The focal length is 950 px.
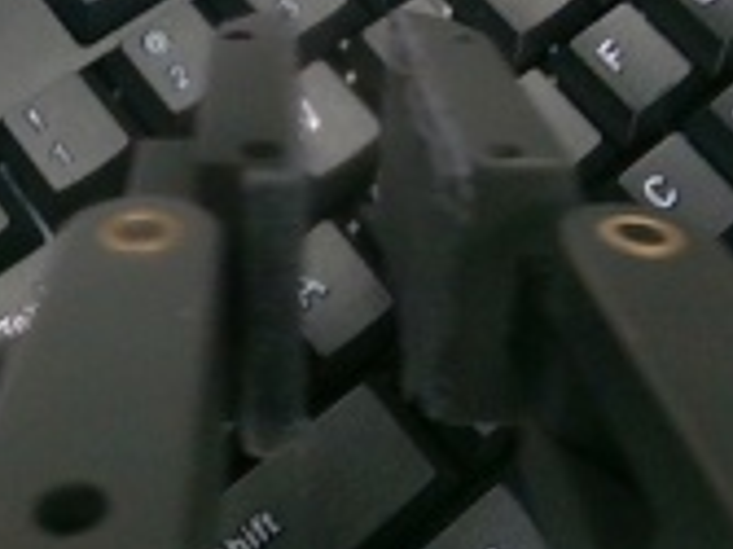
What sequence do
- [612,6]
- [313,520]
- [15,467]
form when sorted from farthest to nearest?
[612,6]
[313,520]
[15,467]

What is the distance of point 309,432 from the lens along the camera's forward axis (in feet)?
0.38

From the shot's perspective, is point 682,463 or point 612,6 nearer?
point 682,463

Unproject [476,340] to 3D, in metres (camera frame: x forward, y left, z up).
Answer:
(0.087, -0.010, -0.006)

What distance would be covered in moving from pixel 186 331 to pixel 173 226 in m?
0.01

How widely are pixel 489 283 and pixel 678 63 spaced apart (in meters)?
0.07

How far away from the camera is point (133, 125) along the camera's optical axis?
129 mm

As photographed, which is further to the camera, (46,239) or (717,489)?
(46,239)

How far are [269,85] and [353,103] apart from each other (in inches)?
1.51

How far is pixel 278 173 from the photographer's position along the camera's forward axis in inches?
3.23

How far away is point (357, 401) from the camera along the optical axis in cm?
11.8

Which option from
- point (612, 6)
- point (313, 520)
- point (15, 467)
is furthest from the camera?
point (612, 6)

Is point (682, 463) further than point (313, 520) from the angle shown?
No

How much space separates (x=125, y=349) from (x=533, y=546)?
6.8cm

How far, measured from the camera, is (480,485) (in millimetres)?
121

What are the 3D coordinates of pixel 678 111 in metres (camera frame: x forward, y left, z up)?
(0.142, -0.045, 0.024)

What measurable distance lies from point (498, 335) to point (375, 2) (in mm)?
70

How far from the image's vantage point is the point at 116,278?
71 mm

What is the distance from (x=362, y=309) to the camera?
4.79 inches

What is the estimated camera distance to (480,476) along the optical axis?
0.12 metres

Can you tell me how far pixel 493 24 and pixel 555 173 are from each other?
62 mm

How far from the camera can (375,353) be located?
125 millimetres

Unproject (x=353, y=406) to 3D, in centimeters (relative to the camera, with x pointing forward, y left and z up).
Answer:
(11.8, 0.2, -1.6)
